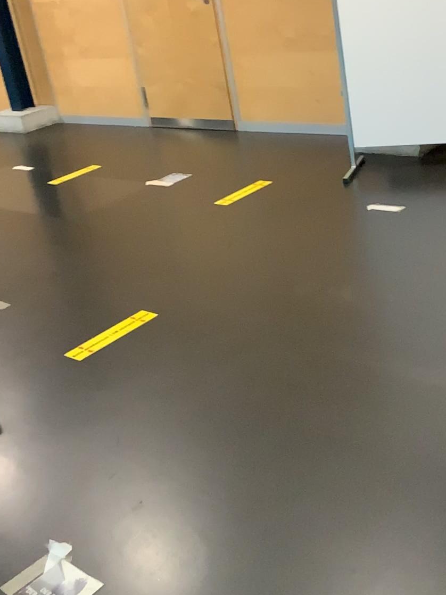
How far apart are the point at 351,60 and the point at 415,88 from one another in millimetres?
374

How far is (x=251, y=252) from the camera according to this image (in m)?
3.88

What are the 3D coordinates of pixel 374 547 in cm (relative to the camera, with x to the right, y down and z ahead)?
(35, 58, 201)

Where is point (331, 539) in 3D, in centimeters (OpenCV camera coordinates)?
(26, 57, 206)

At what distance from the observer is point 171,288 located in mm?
3651

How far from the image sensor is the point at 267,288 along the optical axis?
11.4 feet

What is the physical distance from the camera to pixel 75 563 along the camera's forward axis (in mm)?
2156

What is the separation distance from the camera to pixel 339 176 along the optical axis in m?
4.74

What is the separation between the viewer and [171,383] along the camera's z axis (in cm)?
291

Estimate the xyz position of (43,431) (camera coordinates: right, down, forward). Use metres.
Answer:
(-0.57, 0.42, 2.76)

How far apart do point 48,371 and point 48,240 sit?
59.7 inches

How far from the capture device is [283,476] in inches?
91.6

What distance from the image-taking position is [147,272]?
12.7 feet

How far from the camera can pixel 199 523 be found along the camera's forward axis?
87.1 inches
